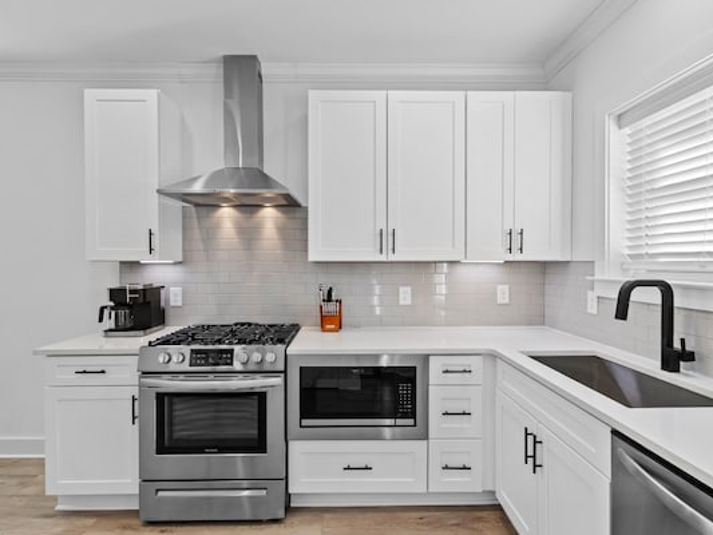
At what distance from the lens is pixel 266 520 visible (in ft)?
9.09

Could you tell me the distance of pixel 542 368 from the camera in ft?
7.31

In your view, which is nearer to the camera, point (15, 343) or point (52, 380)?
point (52, 380)

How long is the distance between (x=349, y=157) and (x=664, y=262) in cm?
177

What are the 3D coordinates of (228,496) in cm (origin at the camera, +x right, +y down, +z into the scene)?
(-68, 121, 274)

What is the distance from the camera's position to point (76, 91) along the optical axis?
139 inches

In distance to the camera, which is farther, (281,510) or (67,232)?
(67,232)

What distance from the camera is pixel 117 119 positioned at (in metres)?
3.13

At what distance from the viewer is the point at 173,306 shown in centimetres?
353

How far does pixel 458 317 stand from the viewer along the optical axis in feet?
11.8

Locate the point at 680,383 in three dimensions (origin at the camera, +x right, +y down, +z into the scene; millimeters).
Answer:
(1219, 436, 1965)

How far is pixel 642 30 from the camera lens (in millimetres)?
2407

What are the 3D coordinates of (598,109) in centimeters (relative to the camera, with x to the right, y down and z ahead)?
(132, -86, 284)

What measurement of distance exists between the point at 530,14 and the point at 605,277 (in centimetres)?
147

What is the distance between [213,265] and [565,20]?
2605mm

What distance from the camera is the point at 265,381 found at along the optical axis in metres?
2.75

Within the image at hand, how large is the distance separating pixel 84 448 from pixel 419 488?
1.83 metres

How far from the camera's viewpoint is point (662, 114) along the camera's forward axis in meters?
2.34

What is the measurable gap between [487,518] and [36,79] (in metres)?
3.95

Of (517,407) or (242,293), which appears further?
(242,293)

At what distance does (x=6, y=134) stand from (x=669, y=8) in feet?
13.0
